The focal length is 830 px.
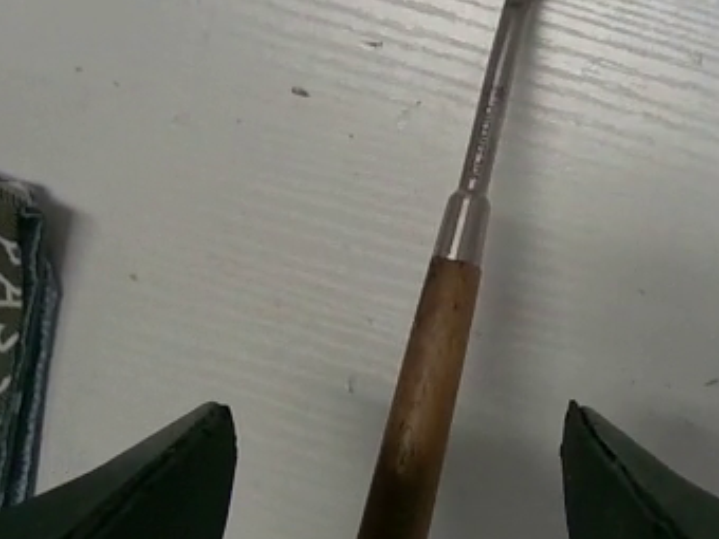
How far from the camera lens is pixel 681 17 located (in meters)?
0.18

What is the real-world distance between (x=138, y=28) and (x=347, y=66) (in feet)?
0.18

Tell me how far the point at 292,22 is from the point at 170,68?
0.113 feet

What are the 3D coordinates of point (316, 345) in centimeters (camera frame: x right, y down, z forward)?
(-1.1, 2.0, 21.4)

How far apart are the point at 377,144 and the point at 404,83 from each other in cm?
1.6

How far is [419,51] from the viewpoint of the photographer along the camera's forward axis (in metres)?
0.20

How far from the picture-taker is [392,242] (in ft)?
0.67

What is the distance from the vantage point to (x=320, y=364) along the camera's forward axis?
214mm

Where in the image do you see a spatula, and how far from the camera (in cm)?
(423, 385), 15.9 cm

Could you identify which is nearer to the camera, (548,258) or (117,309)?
(548,258)

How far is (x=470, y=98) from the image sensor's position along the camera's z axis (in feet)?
0.64

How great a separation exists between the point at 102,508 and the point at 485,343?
12.1cm

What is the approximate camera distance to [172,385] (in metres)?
0.23

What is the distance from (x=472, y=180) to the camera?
0.20 metres

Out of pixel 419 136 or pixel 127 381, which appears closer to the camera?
pixel 419 136

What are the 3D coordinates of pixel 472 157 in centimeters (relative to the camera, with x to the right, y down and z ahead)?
(2.7, -2.6, 19.6)

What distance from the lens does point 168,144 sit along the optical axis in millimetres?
219
